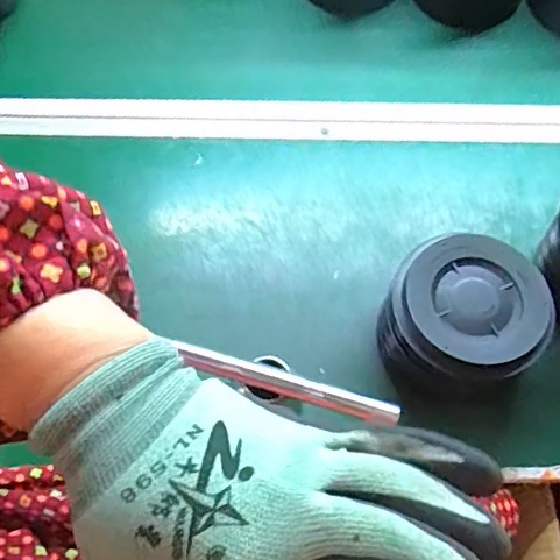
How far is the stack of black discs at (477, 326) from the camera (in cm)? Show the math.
Edges: (376, 322), (556, 322)
Physical size ≈ 14.5 cm
Size in the image = 556 − 376 = 180 px
Focal length ≈ 650 px
Depth = focal length × physical size / size in the image = 650 × 14.5 / 180 = 52.4 cm
